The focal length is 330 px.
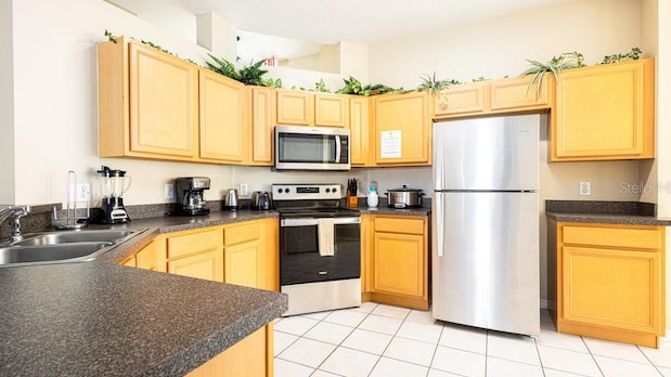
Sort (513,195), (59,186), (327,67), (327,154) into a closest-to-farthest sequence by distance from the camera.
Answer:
(59,186) < (513,195) < (327,154) < (327,67)

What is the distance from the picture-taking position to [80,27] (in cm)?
211

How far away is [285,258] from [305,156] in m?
0.97

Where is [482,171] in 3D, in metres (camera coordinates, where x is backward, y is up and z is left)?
(-2.48, 0.13, -1.11)

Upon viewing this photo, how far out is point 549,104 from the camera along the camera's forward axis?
2.63 metres

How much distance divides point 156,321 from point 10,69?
206 centimetres

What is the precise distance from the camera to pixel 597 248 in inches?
91.5

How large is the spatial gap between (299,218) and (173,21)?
2612mm

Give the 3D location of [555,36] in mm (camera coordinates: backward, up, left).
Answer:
(-2964, 1371, -1981)

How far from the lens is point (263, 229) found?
281 cm

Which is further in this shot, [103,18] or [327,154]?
[327,154]

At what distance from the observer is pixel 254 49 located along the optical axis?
443 centimetres

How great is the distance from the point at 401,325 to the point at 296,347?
0.87 meters

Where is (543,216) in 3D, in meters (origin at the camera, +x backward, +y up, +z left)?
(-2.99, -0.25, -1.89)

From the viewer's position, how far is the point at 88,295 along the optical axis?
0.79m

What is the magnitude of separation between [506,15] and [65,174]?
3.80m

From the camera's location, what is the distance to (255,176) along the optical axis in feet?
11.1

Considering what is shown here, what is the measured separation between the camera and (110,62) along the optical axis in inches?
83.5

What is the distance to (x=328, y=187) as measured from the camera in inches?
138

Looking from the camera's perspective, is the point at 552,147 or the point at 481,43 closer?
the point at 552,147

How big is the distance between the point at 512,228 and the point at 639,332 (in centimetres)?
106

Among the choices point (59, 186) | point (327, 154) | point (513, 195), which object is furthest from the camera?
point (327, 154)

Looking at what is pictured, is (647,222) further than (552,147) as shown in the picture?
No
